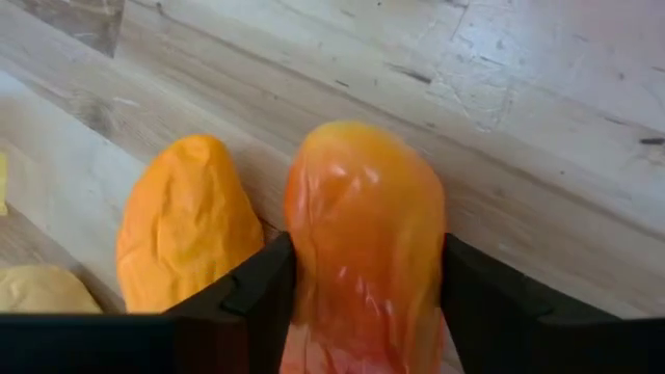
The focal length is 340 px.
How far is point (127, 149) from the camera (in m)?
0.187
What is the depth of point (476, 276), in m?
0.075
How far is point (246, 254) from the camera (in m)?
0.126
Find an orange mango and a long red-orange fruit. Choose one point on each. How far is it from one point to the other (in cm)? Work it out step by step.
Orange mango: at (190, 234), depth ≈ 12.1 cm
Long red-orange fruit: at (364, 204), depth ≈ 8.6 cm
Gap in the image plane ≈ 6.0 cm
Depth gap = 12.1 - 8.6 = 3.5 cm
Total distance = sqrt(gap in the image plane^2 + depth gap^2) = sqrt(6.0^2 + 3.5^2) = 6.9 cm
